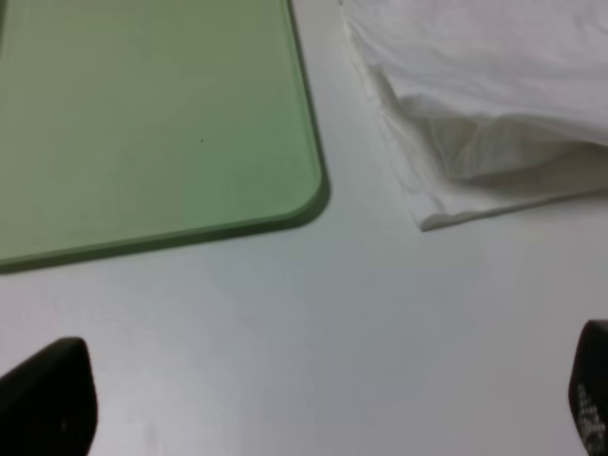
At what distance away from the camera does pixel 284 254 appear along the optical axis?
394 millimetres

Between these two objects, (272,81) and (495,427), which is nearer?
(495,427)

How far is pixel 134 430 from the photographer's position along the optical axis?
0.11 meters

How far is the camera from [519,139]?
0.36m

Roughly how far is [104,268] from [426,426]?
23.3 centimetres

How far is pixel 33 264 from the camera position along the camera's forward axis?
1.312ft

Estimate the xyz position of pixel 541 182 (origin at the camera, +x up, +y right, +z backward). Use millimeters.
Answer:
(34, 160, -401)

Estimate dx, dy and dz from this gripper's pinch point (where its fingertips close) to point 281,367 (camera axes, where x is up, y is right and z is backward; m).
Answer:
(-0.053, -0.021, -0.233)

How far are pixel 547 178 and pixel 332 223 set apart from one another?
0.499ft

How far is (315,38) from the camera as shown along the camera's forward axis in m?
0.49

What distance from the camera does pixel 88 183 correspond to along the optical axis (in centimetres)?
42.8

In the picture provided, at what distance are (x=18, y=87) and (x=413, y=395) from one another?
39.4 cm

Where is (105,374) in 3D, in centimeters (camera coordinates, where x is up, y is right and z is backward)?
(-2.5, -3.6, -10.2)

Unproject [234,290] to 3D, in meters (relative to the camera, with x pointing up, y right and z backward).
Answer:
(-0.039, -0.050, -0.383)

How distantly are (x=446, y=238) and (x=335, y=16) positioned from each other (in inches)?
9.30

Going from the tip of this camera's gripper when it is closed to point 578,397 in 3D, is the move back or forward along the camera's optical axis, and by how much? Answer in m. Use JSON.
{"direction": "back", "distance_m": 0.029}

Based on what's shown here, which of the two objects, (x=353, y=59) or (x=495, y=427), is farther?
(x=353, y=59)

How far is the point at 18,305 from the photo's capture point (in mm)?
386

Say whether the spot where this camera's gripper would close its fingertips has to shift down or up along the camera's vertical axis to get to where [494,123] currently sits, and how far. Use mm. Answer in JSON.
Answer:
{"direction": "up", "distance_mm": 93}

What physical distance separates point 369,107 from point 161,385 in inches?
10.00

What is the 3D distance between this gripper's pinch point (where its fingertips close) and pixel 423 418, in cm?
23.6

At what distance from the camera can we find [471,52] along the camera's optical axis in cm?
39.8

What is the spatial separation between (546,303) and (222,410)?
0.685 ft

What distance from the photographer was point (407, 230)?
394mm
